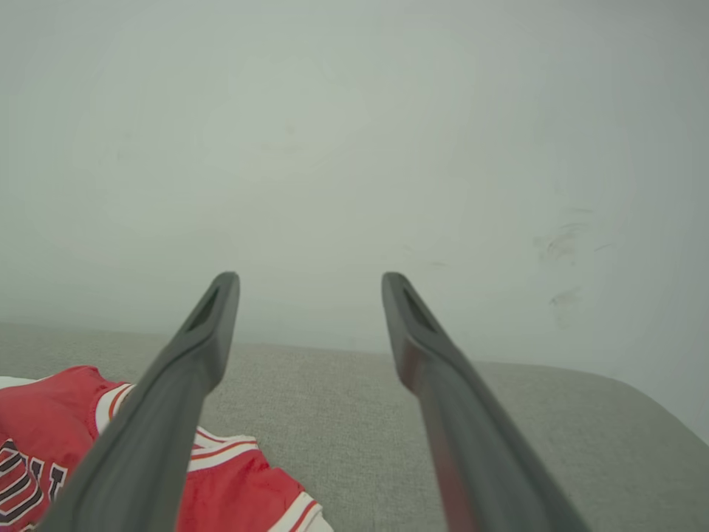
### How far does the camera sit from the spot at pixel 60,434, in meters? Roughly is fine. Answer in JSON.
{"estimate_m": 0.22}

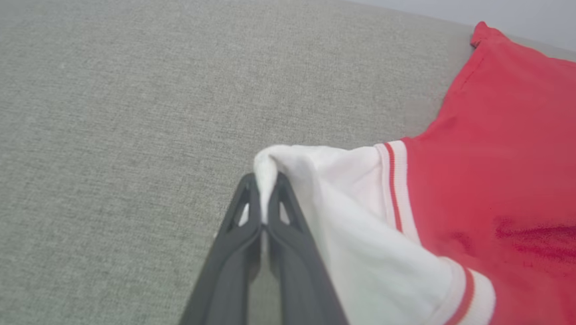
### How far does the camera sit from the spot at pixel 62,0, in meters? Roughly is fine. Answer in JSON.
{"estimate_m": 0.28}

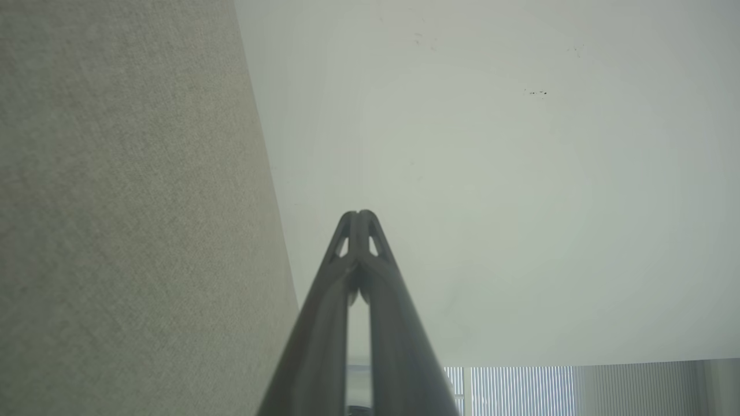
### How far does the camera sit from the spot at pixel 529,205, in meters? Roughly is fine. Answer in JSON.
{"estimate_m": 0.72}

